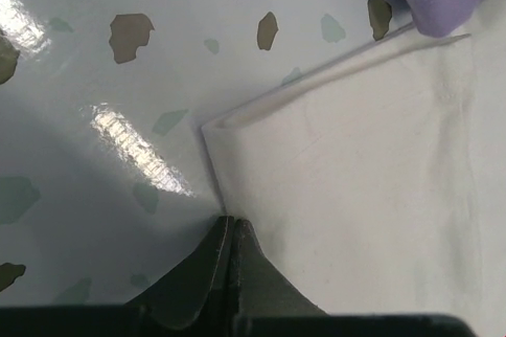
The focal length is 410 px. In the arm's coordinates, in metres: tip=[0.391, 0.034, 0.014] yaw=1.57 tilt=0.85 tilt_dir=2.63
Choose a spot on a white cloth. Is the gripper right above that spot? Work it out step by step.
White cloth: pixel (346, 169)
Spot straight below the gripper: (227, 225)
Gap right in the image ≈ 0.055 m
Gap up in the image ≈ 0.018 m
Image right, in the arm's axes = (cos(yaw), sin(yaw)) = (cos(1.57), sin(1.57)) = (0.001, 1.000)
Image up, in the arm's axes = (-sin(yaw), cos(yaw)) = (-1.000, 0.001)
Move = gap right * image right + gap up * image up = 0.055 * (0.001, 1.000) + 0.018 * (-1.000, 0.001) = (-0.018, 0.055) m
Target = tip + move = (0.391, 0.034) + (-0.018, 0.055) = (0.373, 0.089) m
Length of the move = sqrt((-0.018)^2 + 0.055^2) = 0.058 m
Lined up (within 0.02 m)? 0.058 >= 0.02, so no
